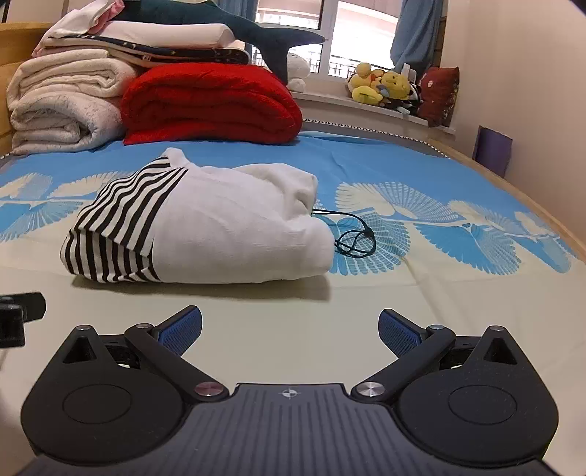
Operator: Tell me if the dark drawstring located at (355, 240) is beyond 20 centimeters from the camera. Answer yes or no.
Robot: yes
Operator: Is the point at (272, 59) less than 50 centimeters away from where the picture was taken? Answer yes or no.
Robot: no
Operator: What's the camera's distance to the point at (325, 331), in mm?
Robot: 259 millimeters
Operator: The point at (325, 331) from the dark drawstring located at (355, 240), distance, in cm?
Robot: 18.3 centimeters
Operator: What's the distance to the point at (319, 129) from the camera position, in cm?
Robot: 111.0 centimeters
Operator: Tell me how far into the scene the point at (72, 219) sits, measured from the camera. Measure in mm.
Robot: 360 millimeters
